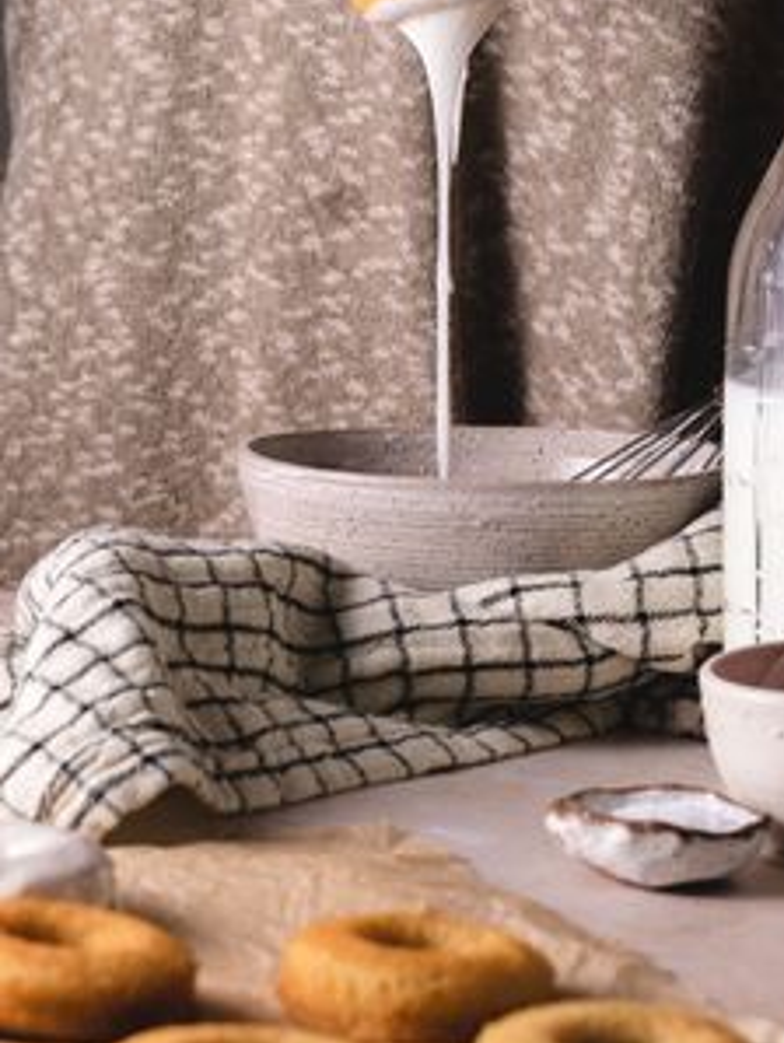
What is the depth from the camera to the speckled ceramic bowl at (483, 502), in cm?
149.6
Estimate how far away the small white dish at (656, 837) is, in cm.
122.4
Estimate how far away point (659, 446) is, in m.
1.610
